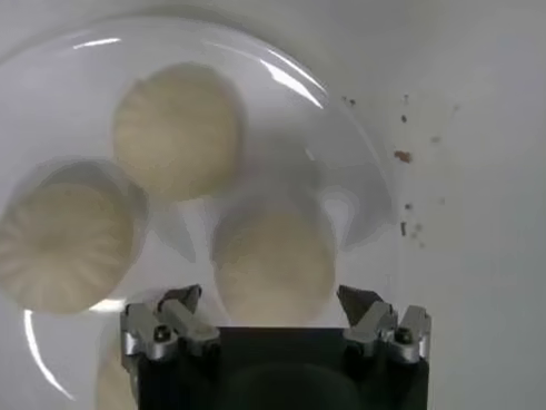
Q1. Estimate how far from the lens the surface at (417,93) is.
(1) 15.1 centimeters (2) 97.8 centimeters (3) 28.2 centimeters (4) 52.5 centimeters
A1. (3)

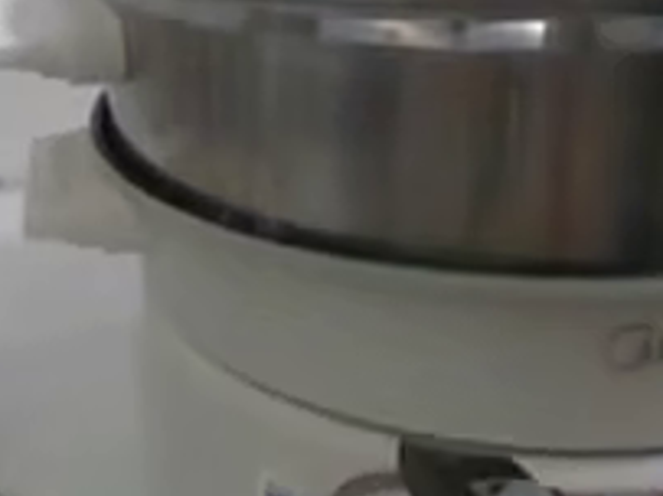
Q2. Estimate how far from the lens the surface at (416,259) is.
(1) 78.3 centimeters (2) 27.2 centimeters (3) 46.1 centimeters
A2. (2)

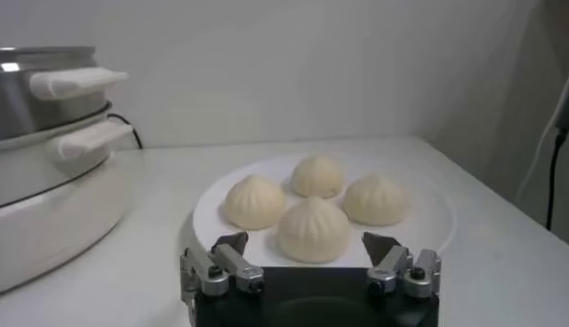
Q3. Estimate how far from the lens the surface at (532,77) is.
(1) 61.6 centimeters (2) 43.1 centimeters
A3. (1)

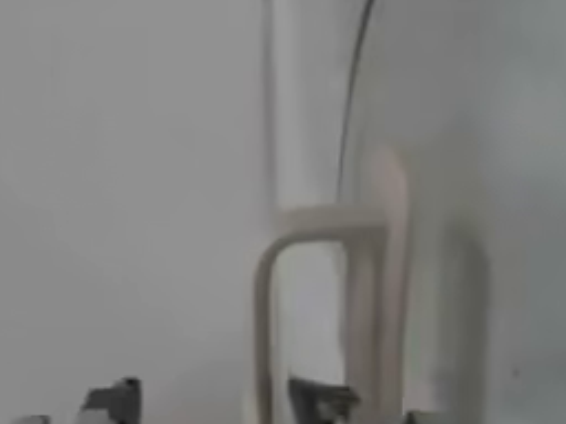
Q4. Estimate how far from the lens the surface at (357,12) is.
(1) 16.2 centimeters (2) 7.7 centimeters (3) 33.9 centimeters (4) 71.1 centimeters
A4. (3)

